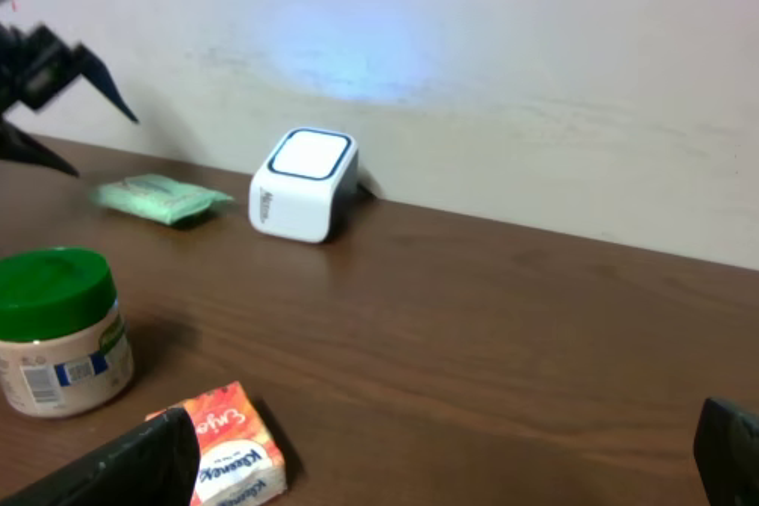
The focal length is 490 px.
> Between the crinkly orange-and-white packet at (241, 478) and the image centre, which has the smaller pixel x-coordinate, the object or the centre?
the object
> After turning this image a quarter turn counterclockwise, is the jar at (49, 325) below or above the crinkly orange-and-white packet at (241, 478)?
below
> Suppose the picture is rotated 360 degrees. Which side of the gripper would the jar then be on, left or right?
left
